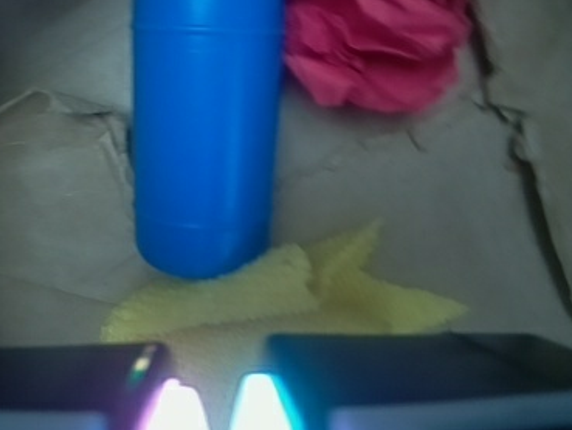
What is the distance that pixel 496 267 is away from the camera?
17.5 cm

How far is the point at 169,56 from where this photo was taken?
113mm

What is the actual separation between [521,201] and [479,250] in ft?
0.067

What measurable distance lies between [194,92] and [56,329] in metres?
0.094

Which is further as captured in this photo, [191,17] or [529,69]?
[529,69]

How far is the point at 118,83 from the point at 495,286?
0.136m

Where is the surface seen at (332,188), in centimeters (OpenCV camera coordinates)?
(1.5, -0.8, 16.5)

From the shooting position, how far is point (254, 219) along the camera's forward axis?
132 millimetres

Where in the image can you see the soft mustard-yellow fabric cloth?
(293, 297)

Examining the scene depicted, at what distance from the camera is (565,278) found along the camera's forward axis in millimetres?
178

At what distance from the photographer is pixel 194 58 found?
0.369 feet

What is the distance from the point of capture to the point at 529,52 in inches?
6.27

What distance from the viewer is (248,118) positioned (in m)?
0.122

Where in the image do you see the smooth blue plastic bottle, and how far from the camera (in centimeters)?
(210, 67), 11.4 centimeters

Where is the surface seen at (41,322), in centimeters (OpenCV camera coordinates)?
(-7.8, 3.5, 15.6)

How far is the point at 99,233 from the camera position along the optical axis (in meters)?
0.153

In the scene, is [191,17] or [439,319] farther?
[439,319]

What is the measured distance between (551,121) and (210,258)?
0.376 feet
